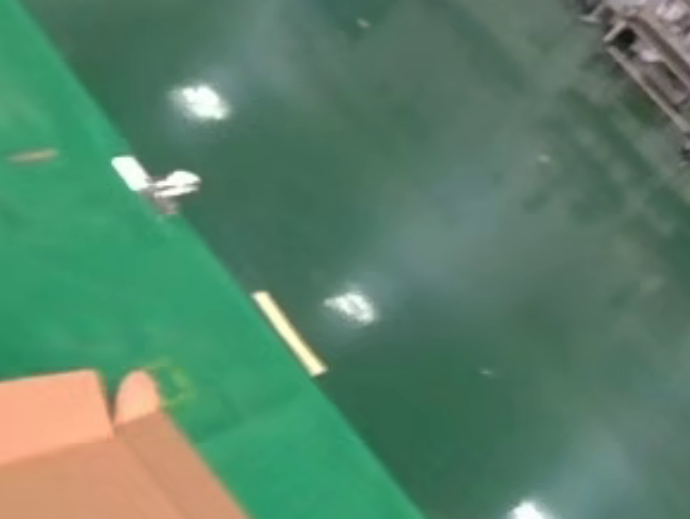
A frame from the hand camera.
**How far is point <151, 286> located from point <298, 370> in inches? A rough figure will do.**
6 inches or so.

**Need depth of point <105, 334> from the camera. (Unit: inches) A rough figure will do.**
29 inches.

**How far is point <151, 286> from me, looking through this camera in inches? A rough figure will do.**
Close to 32 inches.

